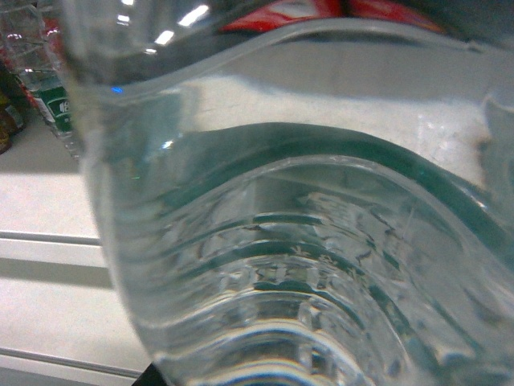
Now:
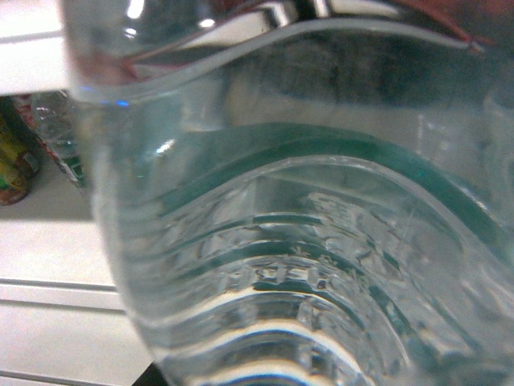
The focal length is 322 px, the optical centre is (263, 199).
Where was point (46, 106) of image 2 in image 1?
[17, 31]
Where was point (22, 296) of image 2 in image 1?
out of view
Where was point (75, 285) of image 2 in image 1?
[51, 238]
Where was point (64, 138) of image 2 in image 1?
[42, 71]
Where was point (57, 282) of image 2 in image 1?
[30, 234]
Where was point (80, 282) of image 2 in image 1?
[56, 234]
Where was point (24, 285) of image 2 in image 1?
out of view
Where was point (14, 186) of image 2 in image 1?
out of view
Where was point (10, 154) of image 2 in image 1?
out of view
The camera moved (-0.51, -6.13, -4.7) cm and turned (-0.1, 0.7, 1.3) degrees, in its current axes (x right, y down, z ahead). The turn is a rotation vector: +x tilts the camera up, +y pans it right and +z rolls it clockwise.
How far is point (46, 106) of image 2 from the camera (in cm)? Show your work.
Same point in image 1: (17, 31)
Lens distortion: small
Corrected for the turn = (17, 31) rotated by (0.1, -0.7, -1.3) degrees = (7, 34)
Disparity in y = 34 − 106 = -72 px
Pixels from centre = 34 − 199 = -165 px
Depth = (focal length × move down − pixels from centre × move ahead) ÷ disparity = (322 × (-6.13) − (-165) × (-4.7)) ÷ (-72) = (-1973.86 − 775.5) ÷ (-72) = -2749.36 ÷ (-72) = 38.2 cm
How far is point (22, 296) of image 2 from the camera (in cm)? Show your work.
Same point in image 1: out of view, so can't triangulate
Depth by eye ≈ 42.6 cm
